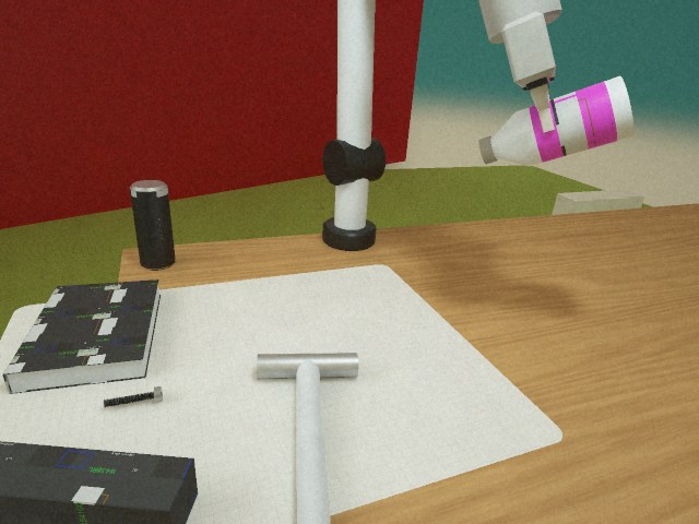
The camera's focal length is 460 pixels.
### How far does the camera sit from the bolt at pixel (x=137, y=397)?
approx. 45.3 cm

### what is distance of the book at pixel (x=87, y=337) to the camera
approx. 51.1 cm

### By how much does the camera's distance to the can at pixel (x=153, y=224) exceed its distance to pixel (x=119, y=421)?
approx. 25.3 cm

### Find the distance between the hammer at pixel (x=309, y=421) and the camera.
approx. 41.6 cm

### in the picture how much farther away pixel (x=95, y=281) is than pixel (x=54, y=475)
approx. 222.7 cm

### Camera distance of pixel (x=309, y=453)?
approx. 38.4 cm

